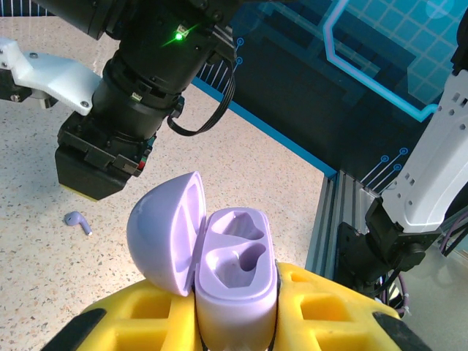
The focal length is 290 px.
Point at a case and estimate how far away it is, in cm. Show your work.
Location: (235, 281)
Endpoints: (153, 189), (274, 323)
Apparent span = √((274 − 153)² + (323 − 189)²) = 181 px
Actual span ≈ 4.6 cm
Depth = focal length × actual span ÷ apparent span = 290 × 4.6 ÷ 181 = 7.4 cm
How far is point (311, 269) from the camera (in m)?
0.439
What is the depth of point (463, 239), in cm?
66.2
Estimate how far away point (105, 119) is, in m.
0.219
